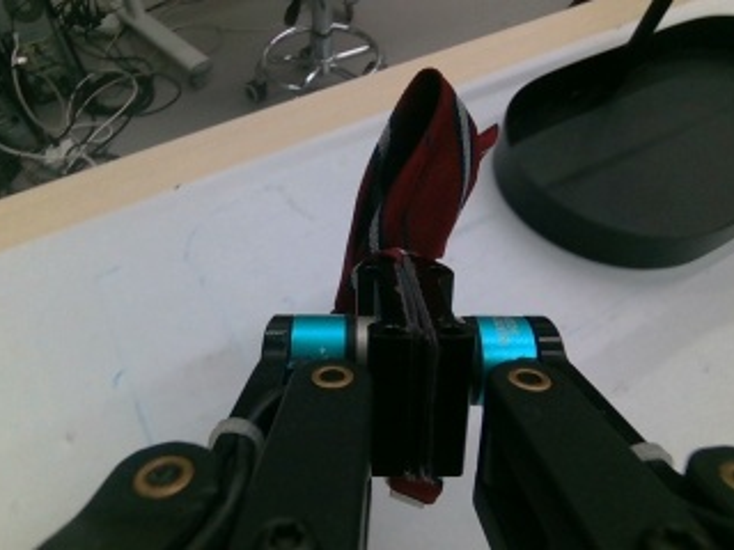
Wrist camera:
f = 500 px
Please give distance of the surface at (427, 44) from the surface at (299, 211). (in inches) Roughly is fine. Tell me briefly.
It comes to 59 inches.

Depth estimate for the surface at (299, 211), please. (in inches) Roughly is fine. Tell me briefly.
I'd estimate 12 inches.

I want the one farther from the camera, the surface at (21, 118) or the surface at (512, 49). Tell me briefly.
the surface at (21, 118)

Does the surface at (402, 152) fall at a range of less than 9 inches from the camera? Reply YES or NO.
YES.

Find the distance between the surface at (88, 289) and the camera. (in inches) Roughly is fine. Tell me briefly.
11 inches.

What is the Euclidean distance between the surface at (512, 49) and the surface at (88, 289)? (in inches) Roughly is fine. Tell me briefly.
Close to 16 inches.

